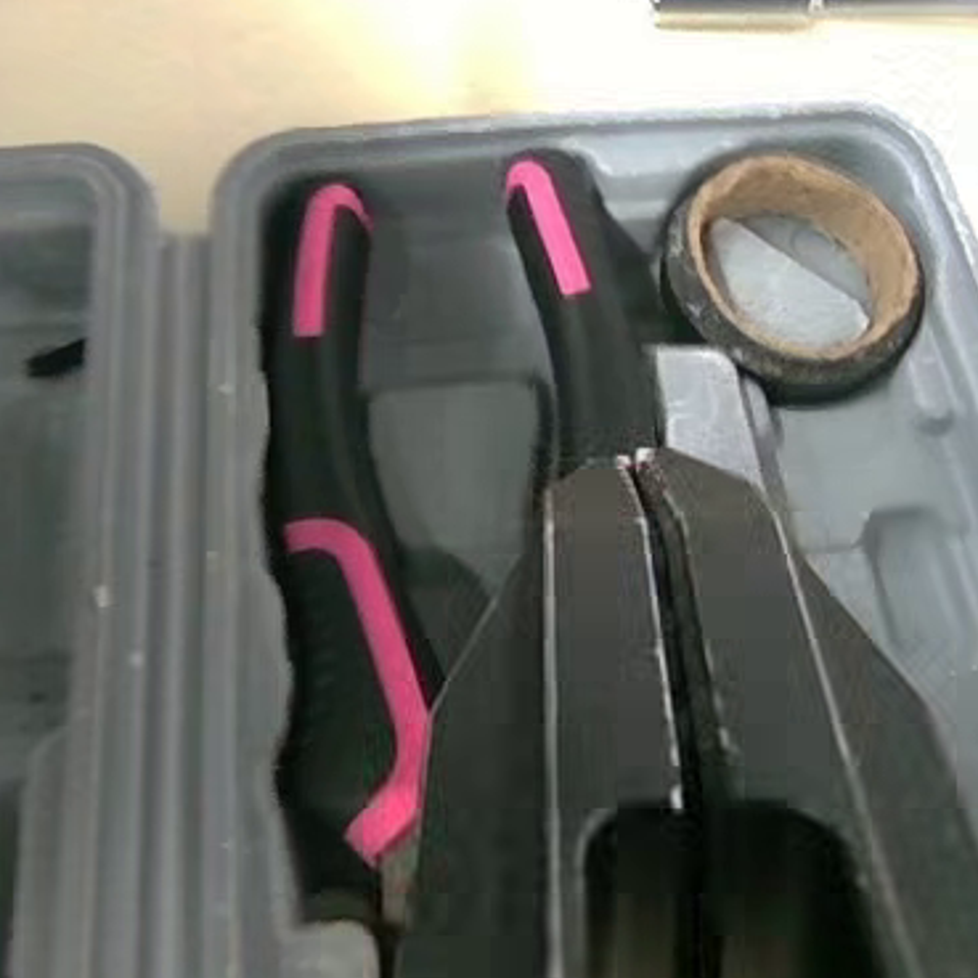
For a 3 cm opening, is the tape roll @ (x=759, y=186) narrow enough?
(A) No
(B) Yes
(A)

